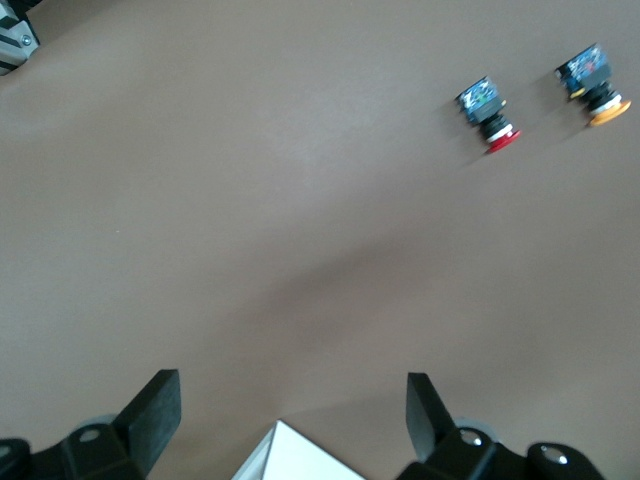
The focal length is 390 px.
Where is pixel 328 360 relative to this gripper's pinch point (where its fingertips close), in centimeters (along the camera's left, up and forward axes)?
(-1.9, -10.1, 36.0)

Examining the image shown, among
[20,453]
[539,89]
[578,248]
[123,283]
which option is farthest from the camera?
[123,283]

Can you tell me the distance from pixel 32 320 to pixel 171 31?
0.432m

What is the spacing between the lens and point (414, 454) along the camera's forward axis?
54.4 centimetres

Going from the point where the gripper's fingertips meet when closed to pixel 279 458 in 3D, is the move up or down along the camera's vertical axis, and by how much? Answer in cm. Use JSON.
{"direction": "down", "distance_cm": 20.7}

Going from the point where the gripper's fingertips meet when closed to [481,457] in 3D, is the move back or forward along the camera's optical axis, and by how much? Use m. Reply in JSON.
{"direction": "back", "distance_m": 0.067}

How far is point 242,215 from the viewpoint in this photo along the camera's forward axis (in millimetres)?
492

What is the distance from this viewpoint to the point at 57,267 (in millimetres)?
518

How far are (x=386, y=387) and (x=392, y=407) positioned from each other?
0.104 feet

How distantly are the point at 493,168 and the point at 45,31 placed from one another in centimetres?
56.4

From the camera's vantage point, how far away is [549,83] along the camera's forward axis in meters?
0.446

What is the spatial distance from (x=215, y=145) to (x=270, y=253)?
151 mm

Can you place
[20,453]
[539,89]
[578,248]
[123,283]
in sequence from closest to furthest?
1. [20,453]
2. [539,89]
3. [578,248]
4. [123,283]

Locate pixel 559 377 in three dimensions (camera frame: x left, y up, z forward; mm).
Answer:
(-317, -182, 513)

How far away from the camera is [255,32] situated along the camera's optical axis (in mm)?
450

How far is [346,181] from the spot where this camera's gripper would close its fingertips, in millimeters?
344

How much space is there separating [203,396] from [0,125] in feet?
1.445

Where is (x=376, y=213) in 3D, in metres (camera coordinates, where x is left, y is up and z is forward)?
(-0.067, 0.035, 0.483)

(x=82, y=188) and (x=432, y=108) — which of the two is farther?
(x=82, y=188)

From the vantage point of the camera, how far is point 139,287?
518 millimetres

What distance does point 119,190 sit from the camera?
49.4cm

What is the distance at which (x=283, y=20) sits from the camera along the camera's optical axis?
44.7cm

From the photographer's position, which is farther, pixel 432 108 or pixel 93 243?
pixel 93 243

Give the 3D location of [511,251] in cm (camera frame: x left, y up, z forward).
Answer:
(-23.8, -1.3, 48.4)

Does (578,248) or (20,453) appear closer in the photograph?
(20,453)

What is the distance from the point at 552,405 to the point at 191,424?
0.504 metres

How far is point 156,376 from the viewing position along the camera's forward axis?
14.0 centimetres
